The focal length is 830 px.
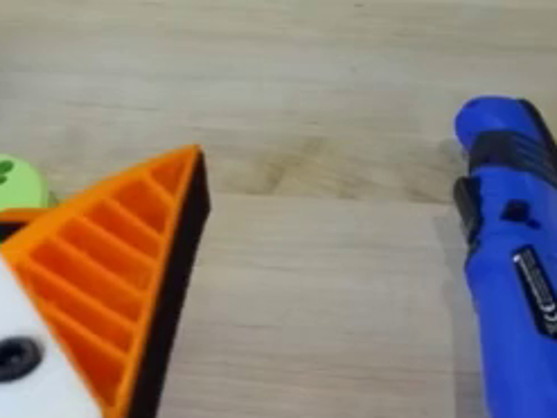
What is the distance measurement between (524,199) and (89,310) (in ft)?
0.783

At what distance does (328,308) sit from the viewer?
0.358 meters

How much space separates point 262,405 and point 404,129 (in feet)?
0.569

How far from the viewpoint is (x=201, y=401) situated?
0.335 m

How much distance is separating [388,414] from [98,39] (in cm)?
31.0

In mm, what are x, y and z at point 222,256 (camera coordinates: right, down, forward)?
(-24, 21, 385)

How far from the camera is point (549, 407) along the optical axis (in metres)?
0.268

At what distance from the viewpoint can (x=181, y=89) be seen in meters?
0.477

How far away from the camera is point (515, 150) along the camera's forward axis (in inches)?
14.24

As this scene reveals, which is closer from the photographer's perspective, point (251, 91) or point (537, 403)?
point (537, 403)

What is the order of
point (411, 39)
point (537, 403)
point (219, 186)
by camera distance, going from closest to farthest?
point (537, 403)
point (219, 186)
point (411, 39)

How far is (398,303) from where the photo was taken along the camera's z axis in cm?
35.6

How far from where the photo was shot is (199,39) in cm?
51.1

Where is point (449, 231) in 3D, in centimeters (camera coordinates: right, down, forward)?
(8.0, 1.1, 38.1)

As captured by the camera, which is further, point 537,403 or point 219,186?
point 219,186

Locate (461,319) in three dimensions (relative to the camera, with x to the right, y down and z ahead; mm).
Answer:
(77, 47, 346)

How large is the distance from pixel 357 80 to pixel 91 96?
150 millimetres

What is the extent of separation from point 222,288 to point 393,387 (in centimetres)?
9.0

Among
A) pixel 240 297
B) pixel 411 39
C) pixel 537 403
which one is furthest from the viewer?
pixel 411 39

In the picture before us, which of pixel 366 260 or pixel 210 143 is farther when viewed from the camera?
pixel 210 143

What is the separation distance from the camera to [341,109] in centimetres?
45.1

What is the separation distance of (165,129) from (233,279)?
0.114 metres

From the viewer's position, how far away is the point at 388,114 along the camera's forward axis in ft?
1.461
